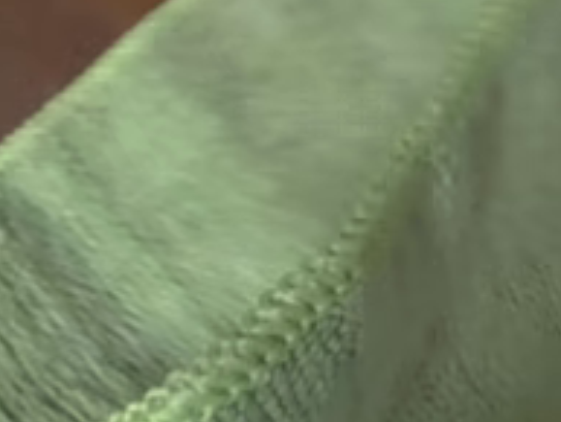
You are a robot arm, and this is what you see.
Prompt: From the camera, how far is the spot at column 513, row 225?
Response: 19.8 centimetres

Prompt: From the camera, how far is the spot at column 45, row 211?
Response: 19.3 centimetres

Prompt: From the camera, how far is the spot at column 501, row 74?
Response: 20.1 centimetres

Prompt: From the camera, how far is the spot at column 451, row 176?
Response: 19.7 centimetres

Prompt: From the camera, how far is the spot at column 306, row 106?
Response: 19.8 centimetres

Prompt: From the camera, how far is the spot at column 510, row 39?
Response: 20.2 centimetres

Prompt: Now find how far the spot at column 513, row 225 is from the spot at column 451, row 176.
Response: 1.6 centimetres

Prompt: distance camera the spot at column 533, row 208
Response: 19.9 centimetres

